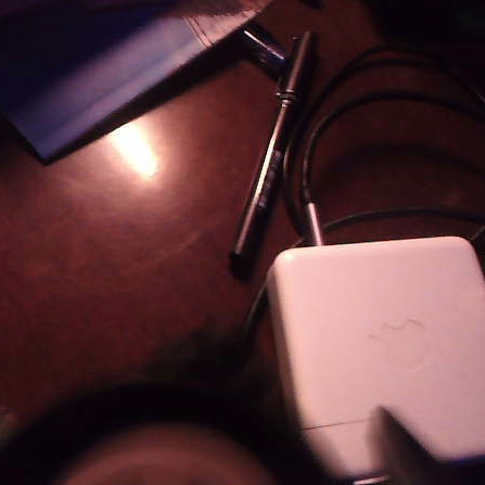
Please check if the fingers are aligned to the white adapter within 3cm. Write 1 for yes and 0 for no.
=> 0
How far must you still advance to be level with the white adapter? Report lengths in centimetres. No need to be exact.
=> 7cm
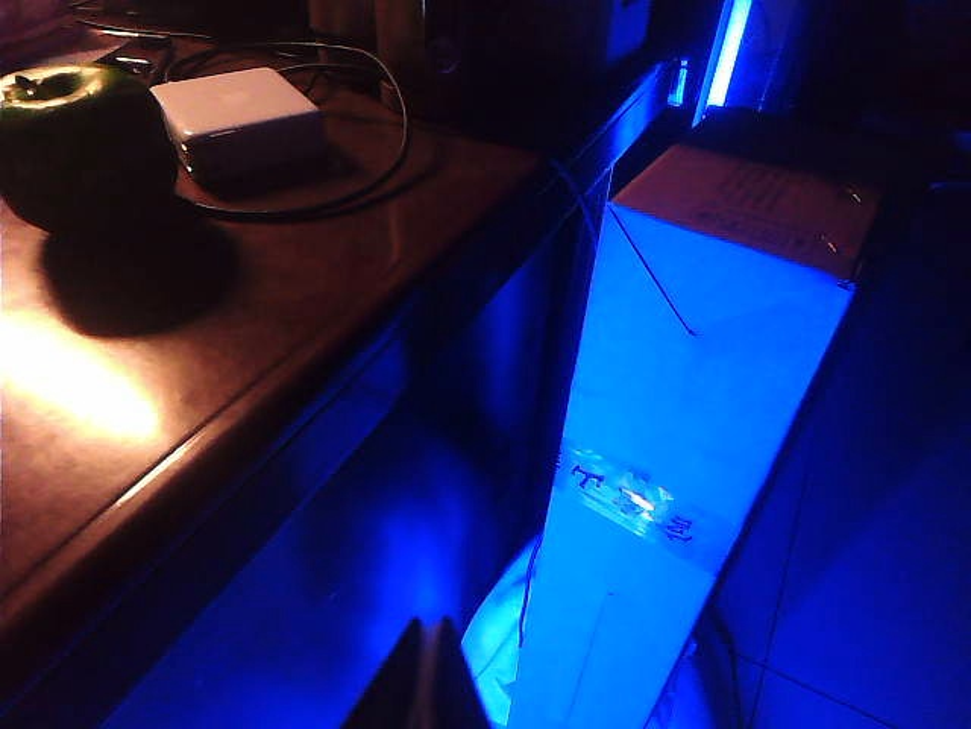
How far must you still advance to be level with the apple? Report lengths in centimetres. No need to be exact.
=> 23cm
